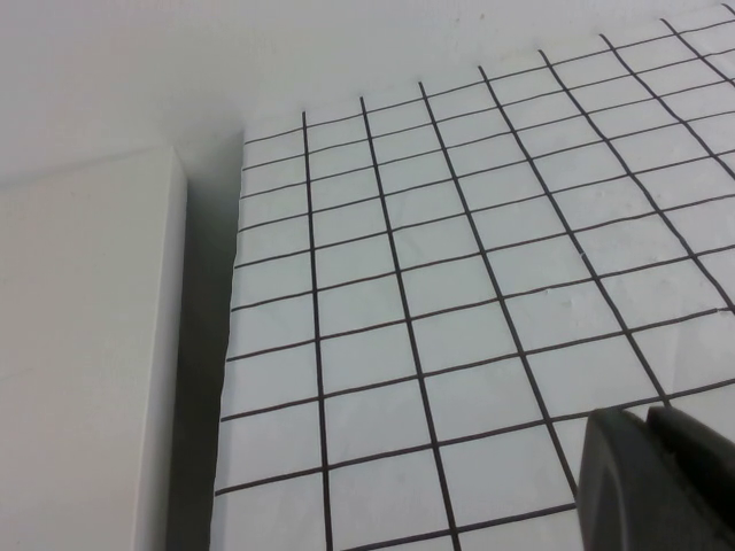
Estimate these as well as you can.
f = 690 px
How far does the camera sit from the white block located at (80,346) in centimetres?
42.5 cm
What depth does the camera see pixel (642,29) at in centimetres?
55.1 cm
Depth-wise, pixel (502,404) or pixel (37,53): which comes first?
Pixel (502,404)
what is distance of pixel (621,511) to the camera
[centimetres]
8.6 cm
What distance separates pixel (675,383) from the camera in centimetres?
30.9 cm
